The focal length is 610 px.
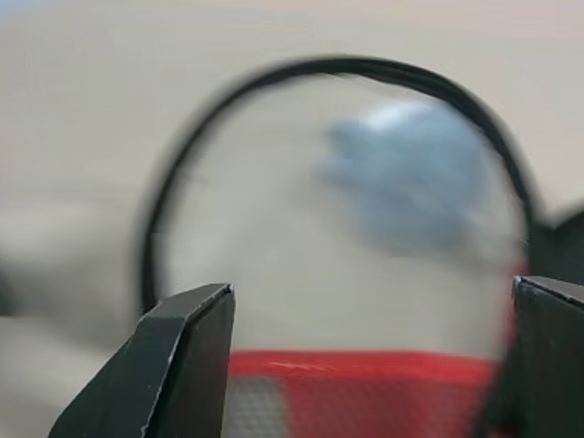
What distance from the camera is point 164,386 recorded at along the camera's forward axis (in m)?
0.069

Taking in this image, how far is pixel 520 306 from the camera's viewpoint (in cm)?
10.3

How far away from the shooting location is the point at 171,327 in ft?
0.254

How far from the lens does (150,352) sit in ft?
0.240

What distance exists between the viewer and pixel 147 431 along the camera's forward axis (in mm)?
63

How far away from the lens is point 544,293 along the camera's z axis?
0.303 feet
